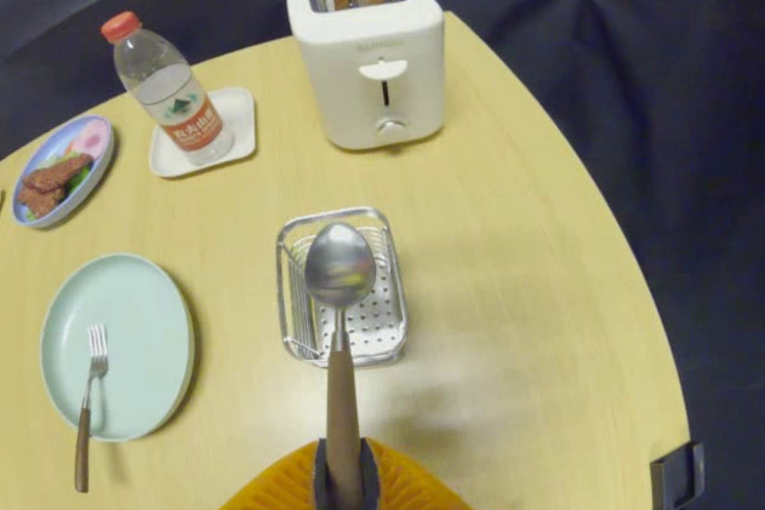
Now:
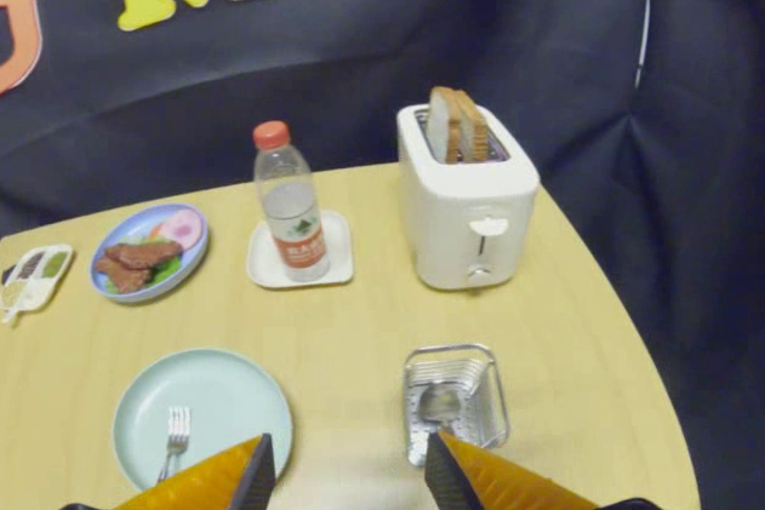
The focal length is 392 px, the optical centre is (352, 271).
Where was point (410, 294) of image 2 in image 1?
[320, 160]
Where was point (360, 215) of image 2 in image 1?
[269, 88]
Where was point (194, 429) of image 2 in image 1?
[111, 346]
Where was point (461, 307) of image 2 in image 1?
[379, 167]
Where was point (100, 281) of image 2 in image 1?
[21, 213]
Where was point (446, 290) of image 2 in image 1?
[360, 150]
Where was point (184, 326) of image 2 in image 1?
[96, 237]
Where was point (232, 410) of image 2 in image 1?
[139, 316]
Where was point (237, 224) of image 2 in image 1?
[142, 122]
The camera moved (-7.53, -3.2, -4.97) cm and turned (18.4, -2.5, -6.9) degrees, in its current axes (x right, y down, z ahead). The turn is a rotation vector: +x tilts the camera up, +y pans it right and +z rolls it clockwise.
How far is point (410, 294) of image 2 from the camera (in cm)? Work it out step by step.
In image 1: (320, 160)
Lens distortion: too large to triangulate
Depth by eye ≈ 45.0 cm
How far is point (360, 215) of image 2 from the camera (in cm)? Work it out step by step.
In image 1: (269, 88)
Lens distortion: too large to triangulate
Depth by eye ≈ 55.7 cm
